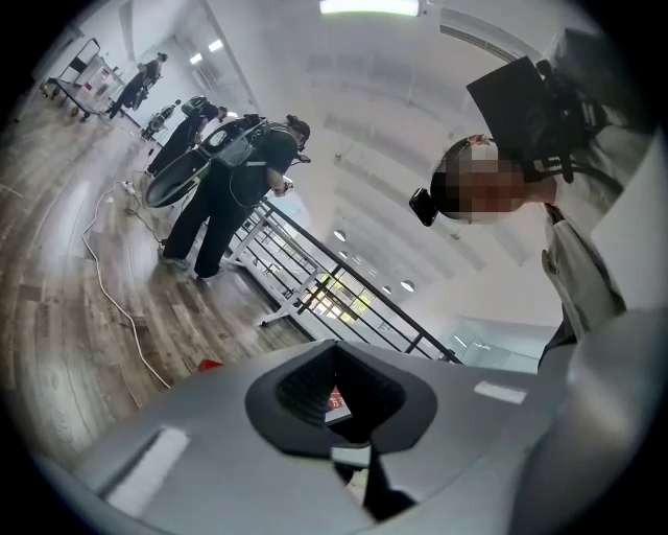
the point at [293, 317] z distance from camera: 1.88 m
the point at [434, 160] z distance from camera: 2.33 m
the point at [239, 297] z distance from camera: 1.40 m
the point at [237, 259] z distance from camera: 2.03 m
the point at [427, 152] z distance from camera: 2.29 m
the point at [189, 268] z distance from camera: 1.06 m
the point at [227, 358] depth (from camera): 0.71 m
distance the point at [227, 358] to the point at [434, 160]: 3.87 m
